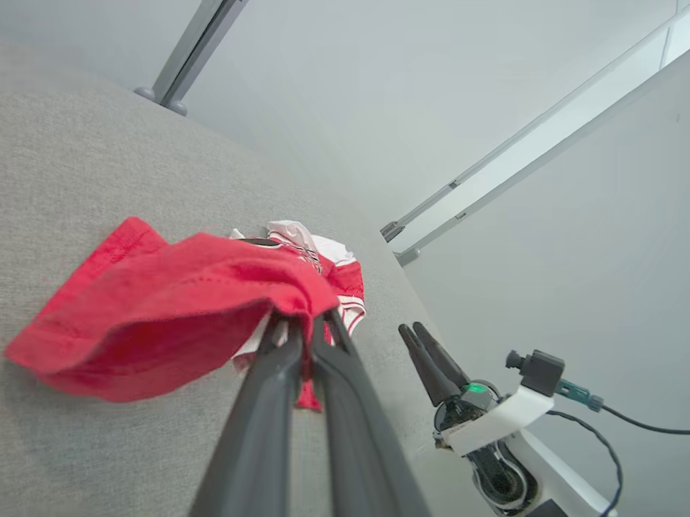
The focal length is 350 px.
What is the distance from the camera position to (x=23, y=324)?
6.58 inches

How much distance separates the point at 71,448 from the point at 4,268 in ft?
0.335

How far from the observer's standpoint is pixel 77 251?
202mm

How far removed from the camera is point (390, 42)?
61.5 centimetres

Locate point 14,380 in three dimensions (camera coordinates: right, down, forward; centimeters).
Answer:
(-16.3, 6.1, 15.6)

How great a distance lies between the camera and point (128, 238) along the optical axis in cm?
22.2

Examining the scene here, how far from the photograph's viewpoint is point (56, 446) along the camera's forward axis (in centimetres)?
15.8

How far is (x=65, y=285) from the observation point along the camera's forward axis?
7.26 inches

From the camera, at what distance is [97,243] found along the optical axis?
0.699ft

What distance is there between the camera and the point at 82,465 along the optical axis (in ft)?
0.534

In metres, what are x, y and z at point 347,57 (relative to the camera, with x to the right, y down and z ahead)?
(0.004, -0.355, 0.613)

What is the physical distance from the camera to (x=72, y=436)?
0.164m

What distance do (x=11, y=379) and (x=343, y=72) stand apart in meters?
0.649

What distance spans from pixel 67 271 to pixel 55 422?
84 mm

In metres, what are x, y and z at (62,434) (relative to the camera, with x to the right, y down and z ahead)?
(-0.141, 0.089, 0.162)
